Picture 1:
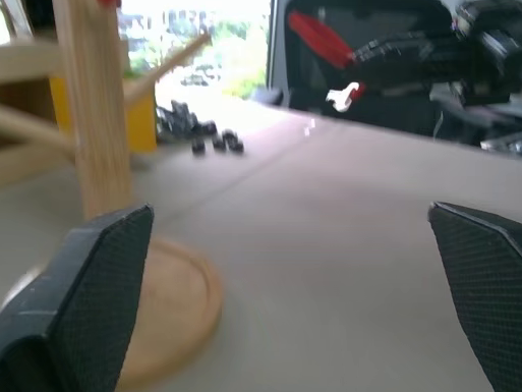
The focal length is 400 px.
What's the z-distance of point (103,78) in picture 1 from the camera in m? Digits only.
0.176
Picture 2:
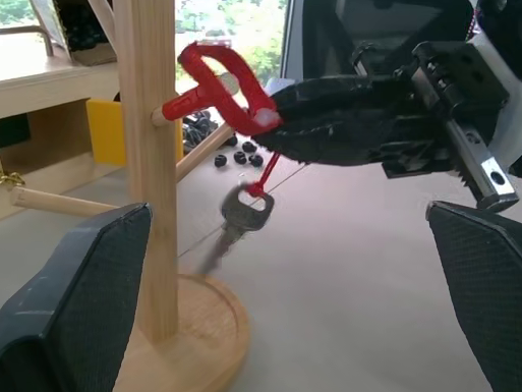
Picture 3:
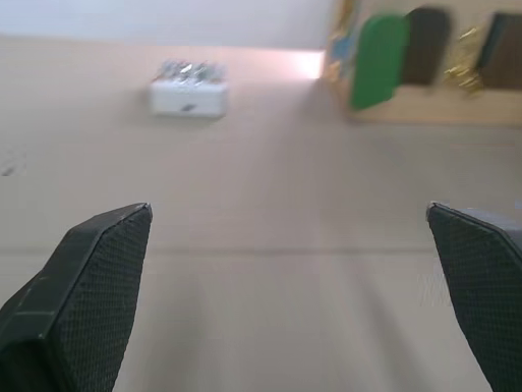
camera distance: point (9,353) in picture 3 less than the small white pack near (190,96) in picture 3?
Yes
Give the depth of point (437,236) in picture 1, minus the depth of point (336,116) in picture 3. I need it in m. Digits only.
-0.275
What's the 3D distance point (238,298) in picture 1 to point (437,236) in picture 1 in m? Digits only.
0.184
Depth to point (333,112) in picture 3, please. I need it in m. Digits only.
0.383
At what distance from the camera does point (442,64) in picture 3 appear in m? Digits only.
0.346
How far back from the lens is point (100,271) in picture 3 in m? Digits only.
0.070
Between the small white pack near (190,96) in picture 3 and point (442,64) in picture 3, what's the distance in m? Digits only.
0.219
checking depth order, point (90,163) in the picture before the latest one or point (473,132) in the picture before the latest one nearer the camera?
point (473,132) in the picture before the latest one
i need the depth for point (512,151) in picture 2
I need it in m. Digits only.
0.200
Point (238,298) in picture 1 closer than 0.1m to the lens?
No
